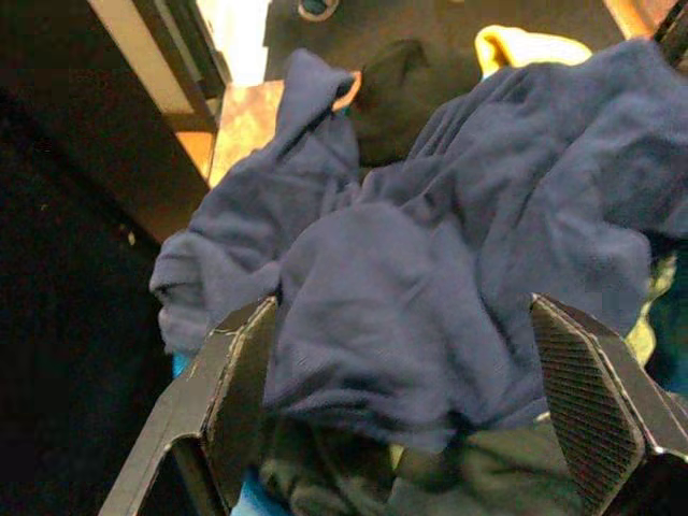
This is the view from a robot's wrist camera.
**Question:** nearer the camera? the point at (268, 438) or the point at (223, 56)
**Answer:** point at (268, 438)

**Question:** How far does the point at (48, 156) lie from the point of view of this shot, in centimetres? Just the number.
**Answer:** 20.7

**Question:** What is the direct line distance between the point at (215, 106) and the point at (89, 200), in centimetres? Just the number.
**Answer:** 90.5

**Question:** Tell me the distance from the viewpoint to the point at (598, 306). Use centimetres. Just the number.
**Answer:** 17.5

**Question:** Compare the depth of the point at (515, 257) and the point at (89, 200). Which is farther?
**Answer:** point at (89, 200)

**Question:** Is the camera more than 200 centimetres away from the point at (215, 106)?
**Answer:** no

